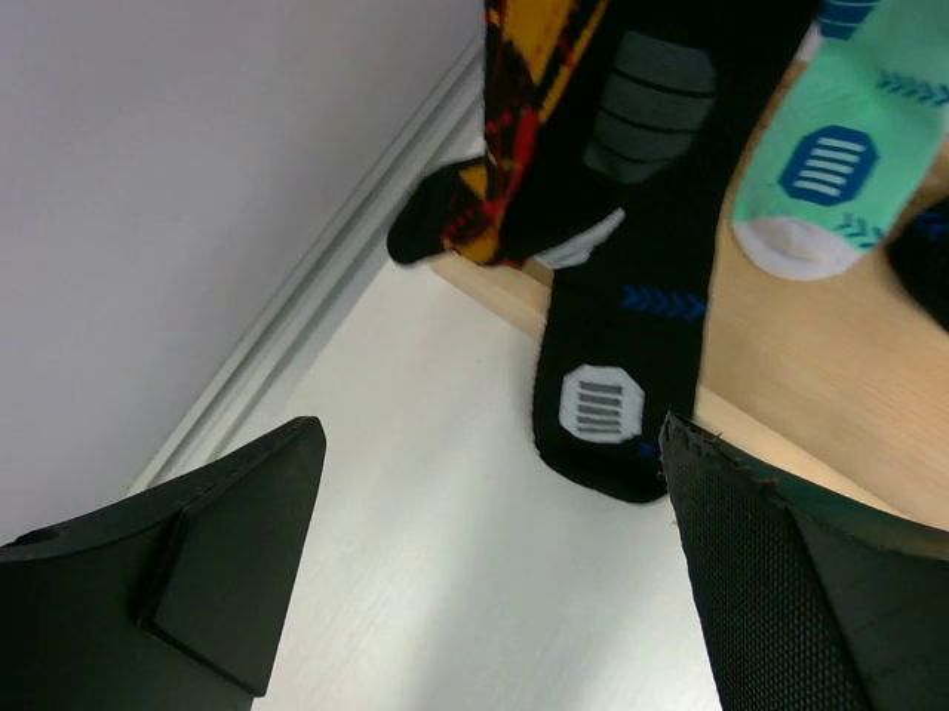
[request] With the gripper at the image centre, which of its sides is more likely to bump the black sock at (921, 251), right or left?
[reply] right
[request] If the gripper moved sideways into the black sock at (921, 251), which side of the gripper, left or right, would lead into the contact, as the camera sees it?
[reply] right
